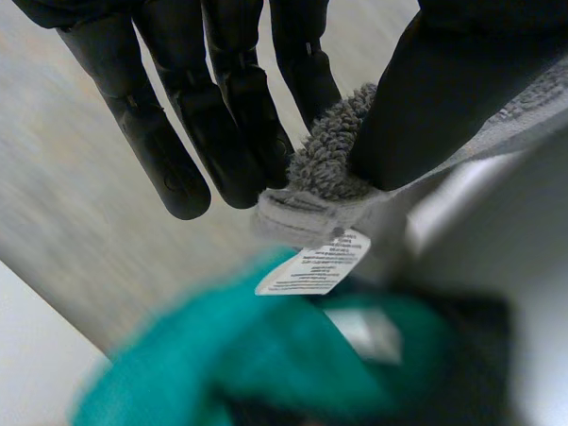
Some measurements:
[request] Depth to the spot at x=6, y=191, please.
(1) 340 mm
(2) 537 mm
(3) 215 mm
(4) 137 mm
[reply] 2
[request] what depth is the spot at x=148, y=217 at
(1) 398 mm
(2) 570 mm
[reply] 2
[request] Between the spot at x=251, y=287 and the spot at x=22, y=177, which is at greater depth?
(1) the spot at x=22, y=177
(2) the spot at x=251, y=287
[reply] 1
